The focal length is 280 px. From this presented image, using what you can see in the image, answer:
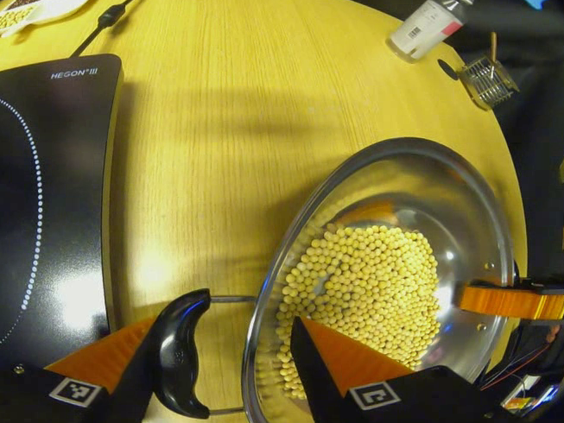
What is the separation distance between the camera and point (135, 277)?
15.7cm

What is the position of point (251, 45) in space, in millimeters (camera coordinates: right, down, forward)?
(-22, -192, 233)

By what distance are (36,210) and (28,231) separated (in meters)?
0.015

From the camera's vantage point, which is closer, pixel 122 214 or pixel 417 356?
pixel 122 214

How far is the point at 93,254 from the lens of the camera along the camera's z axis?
116 millimetres

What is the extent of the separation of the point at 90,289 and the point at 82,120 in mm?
113

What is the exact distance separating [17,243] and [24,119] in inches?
3.62

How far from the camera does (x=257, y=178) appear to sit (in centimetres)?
20.3

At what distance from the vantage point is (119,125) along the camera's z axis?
17.1 cm

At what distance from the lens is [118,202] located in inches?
6.37

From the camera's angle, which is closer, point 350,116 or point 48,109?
point 48,109

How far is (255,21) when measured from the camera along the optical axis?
24.5 cm

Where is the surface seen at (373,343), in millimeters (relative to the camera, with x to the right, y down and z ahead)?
(81, 122, 197)

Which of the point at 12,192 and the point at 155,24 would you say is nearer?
the point at 12,192

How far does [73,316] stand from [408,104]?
399mm

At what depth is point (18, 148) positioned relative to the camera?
0.105 meters

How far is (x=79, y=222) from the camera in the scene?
116mm

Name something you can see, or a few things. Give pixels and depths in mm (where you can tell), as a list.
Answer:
- cable (120, 10)
- shiny steel pot (456, 212)
- wooden table (215, 110): 203 mm
- bottle (430, 23)
- wire basket (486, 81)
